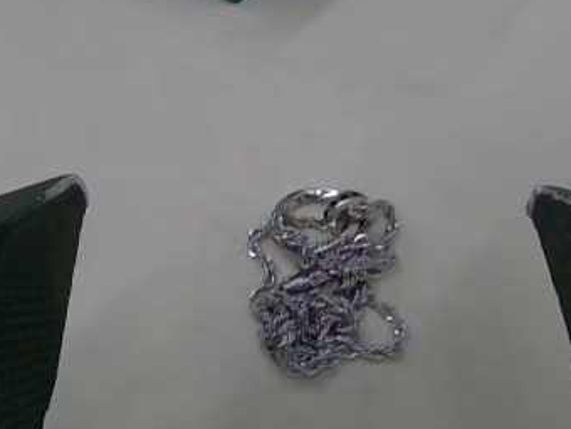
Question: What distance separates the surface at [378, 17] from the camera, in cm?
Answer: 18.7

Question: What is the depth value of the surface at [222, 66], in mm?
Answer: 182

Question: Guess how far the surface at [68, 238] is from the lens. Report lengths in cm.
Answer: 9.0

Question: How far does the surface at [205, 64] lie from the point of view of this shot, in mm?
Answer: 184

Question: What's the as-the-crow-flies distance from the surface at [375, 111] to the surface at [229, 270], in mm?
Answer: 56

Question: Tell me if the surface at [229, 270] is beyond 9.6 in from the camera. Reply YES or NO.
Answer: NO

